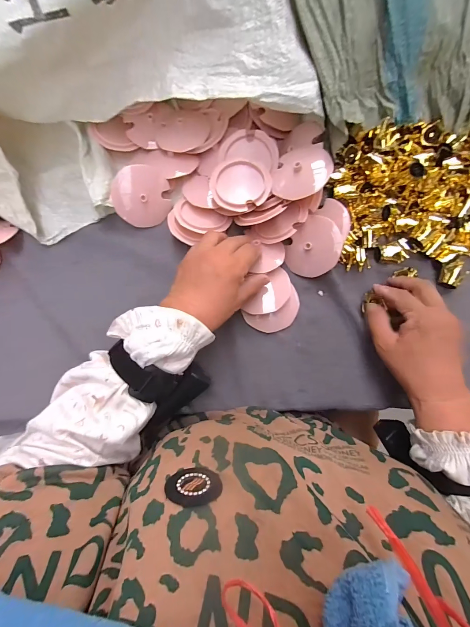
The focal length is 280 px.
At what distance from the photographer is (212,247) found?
30.8cm

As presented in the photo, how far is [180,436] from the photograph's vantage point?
0.253 m

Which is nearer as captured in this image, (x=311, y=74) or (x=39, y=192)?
(x=311, y=74)

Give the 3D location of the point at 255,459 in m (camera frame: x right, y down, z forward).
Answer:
(0.017, 0.116, 0.226)

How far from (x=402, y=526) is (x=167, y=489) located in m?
0.173

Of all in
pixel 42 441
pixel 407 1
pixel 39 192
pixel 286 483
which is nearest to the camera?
pixel 286 483

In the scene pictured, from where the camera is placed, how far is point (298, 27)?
1.060 ft

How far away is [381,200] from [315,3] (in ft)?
0.762

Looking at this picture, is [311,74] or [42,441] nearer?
[42,441]

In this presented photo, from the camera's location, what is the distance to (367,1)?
0.318 meters

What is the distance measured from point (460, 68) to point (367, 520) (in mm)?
501

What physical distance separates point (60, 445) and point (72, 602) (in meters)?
0.118

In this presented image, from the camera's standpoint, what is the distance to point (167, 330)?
0.882 ft

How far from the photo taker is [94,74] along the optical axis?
0.342m

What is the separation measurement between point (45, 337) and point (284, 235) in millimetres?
344

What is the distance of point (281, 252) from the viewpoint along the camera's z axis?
376 millimetres

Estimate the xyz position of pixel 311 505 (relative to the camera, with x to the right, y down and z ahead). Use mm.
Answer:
(53, 134, 197)

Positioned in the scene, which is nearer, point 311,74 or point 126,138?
point 311,74

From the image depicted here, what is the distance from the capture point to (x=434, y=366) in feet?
0.939

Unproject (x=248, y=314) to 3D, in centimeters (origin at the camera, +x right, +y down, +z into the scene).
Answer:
(1.8, 0.1, 37.0)

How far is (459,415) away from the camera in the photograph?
0.277 metres

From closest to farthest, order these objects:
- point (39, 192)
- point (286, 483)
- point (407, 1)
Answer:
point (286, 483) < point (407, 1) < point (39, 192)

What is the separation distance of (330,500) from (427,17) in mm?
500
